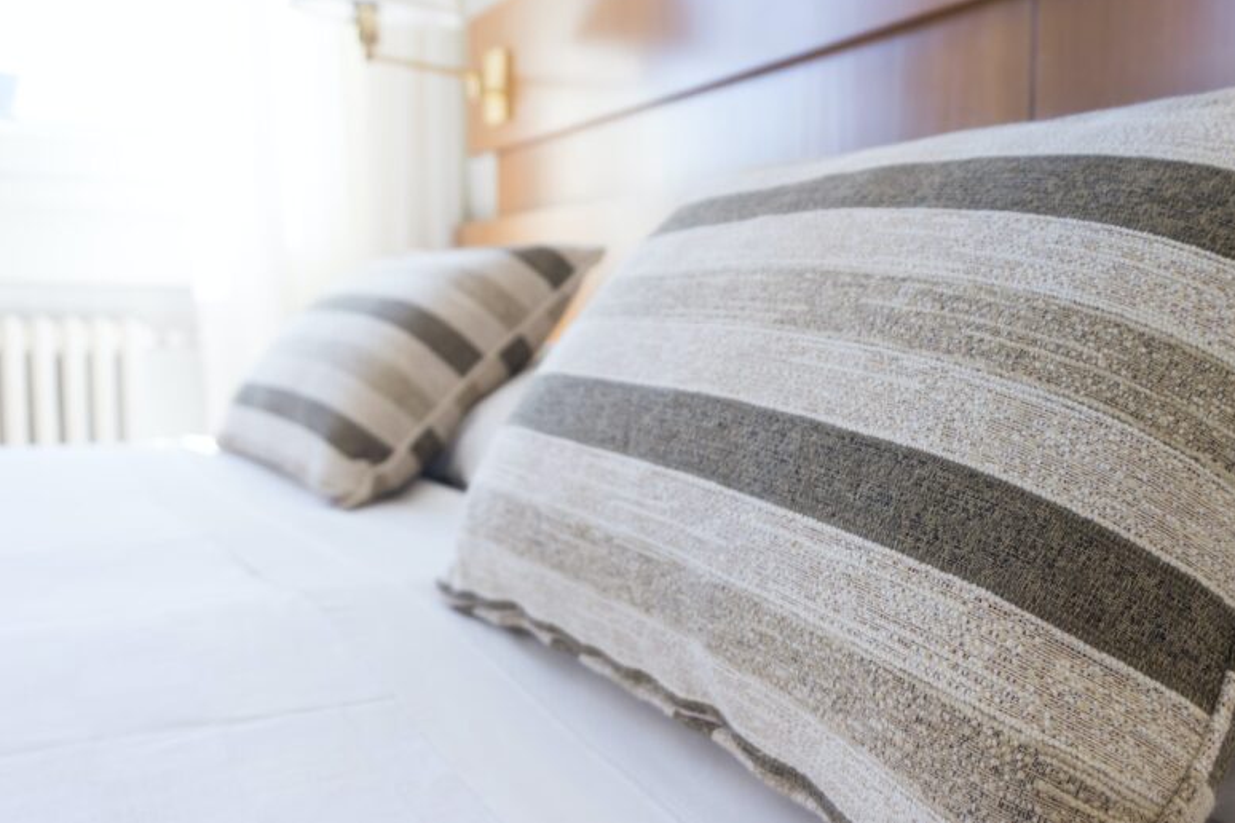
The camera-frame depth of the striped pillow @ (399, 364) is 1.57 metres.
